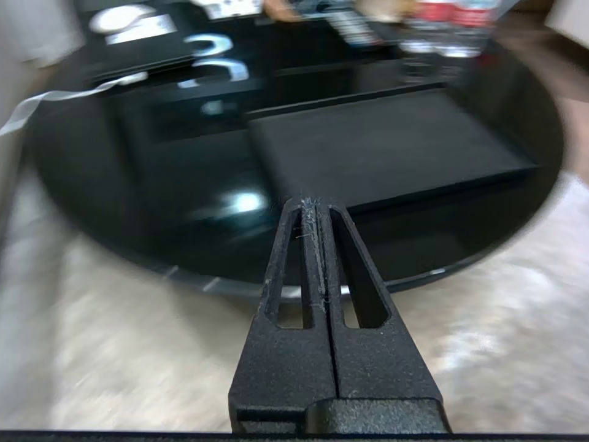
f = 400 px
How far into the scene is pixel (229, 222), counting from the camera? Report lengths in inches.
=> 20.0
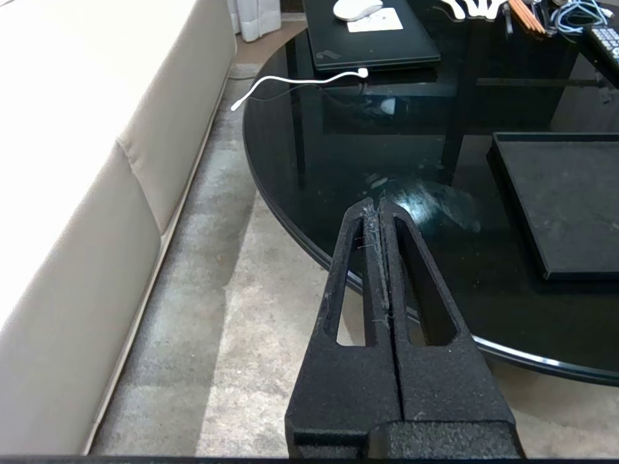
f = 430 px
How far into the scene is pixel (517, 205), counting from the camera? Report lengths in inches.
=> 20.1
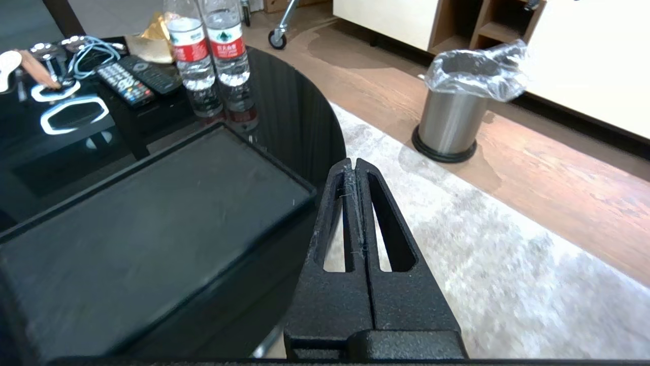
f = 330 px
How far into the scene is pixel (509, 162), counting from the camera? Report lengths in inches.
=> 46.1
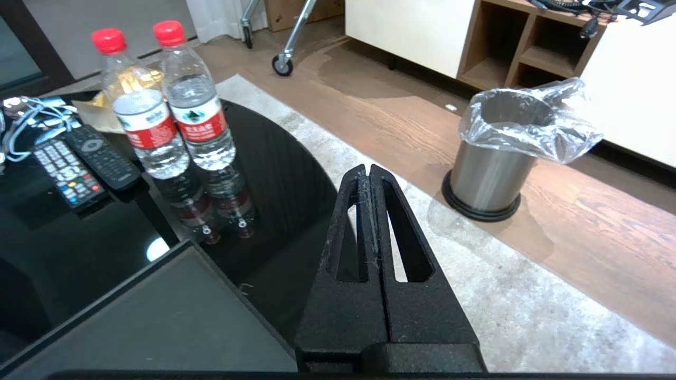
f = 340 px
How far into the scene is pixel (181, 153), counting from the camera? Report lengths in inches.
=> 20.5
